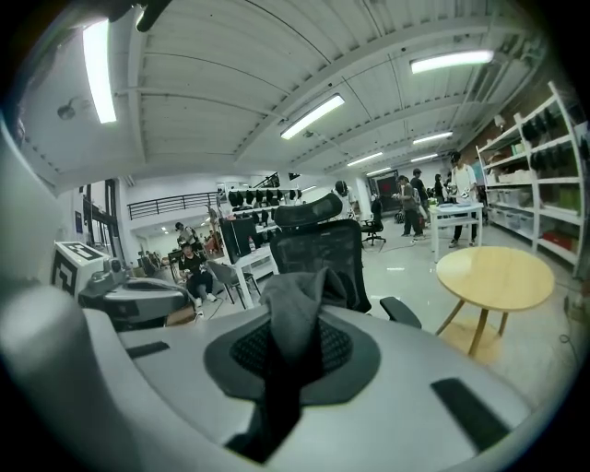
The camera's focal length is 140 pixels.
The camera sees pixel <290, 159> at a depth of 3.87 metres.
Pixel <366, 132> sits 2.49 metres from the camera.
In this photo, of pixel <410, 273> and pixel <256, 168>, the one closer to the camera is pixel <410, 273>.
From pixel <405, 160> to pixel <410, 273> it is 4.61 metres.
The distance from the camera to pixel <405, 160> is 3.90 metres.
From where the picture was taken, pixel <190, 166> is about 2.43 metres away.
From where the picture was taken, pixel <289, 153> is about 3.42 metres away.
